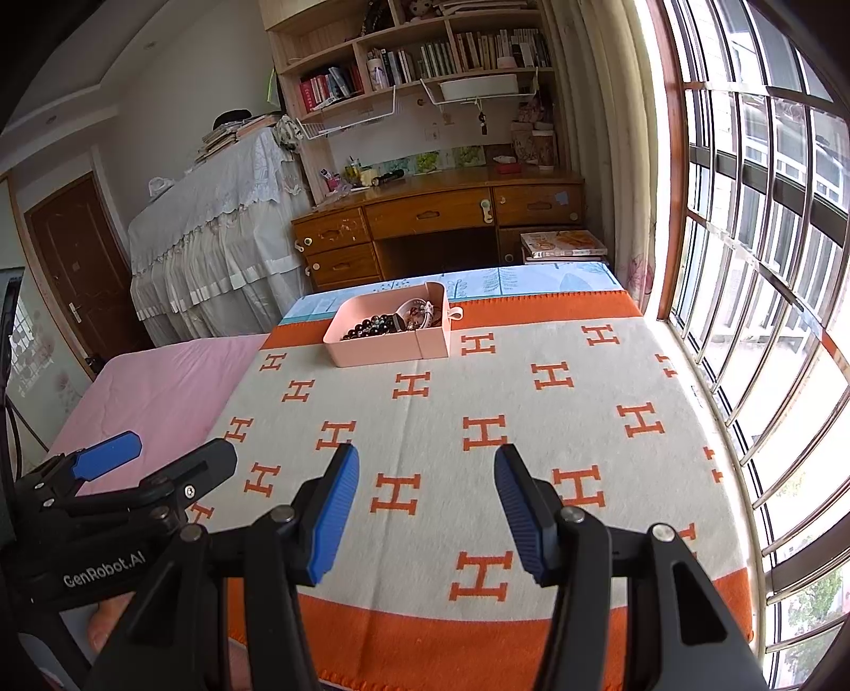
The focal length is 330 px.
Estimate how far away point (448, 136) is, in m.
1.326
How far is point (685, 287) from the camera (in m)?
0.764
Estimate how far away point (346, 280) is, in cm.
139.0
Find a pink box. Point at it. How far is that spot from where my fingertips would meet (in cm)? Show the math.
Where the fingertips would meet: pixel (429, 455), depth ~ 12.9 cm
Pink box: pixel (423, 344), depth ~ 42.6 cm
Ahead = object depth - fingertip depth = 42.6 - 12.9 = 29.7 cm
Right of the fingertips ~ -0.5 cm
Down from the fingertips ~ -6.5 cm
Total distance = sqrt(ahead**2 + right**2 + down**2) = sqrt(29.7**2 + (-0.5)**2 + (-6.5)**2) = 30.4 cm
